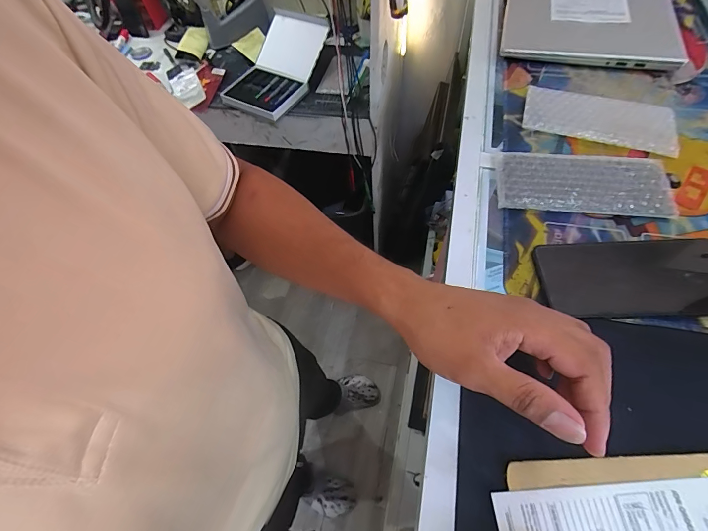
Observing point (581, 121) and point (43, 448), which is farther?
point (581, 121)

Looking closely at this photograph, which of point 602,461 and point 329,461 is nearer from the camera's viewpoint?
point 602,461

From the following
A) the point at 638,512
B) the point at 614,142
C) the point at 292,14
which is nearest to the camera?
the point at 638,512

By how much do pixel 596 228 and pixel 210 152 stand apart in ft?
1.242

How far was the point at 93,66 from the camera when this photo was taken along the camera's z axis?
0.633 feet

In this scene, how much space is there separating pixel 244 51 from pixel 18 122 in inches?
42.96

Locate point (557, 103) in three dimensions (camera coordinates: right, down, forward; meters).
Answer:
(0.252, -0.202, 0.441)

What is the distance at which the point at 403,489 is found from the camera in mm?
901

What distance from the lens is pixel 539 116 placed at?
0.432 m

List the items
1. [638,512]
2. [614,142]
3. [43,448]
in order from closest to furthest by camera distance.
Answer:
[43,448]
[638,512]
[614,142]

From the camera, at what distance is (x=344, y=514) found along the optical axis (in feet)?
3.740

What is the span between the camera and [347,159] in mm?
1033

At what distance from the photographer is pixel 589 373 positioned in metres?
0.207

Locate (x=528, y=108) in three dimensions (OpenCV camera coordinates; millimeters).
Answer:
(216, -194, 439)

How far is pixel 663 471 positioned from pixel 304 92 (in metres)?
0.994

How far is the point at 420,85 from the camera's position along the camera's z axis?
132.5cm

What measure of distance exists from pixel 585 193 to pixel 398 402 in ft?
3.604

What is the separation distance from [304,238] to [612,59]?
1.597ft

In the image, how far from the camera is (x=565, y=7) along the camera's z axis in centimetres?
54.4

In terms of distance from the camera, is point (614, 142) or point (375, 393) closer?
point (614, 142)

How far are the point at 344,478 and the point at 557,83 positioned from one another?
48.90 inches

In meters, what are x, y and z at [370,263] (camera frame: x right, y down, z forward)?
(0.014, -0.002, 0.294)

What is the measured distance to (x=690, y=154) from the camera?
39.8 cm
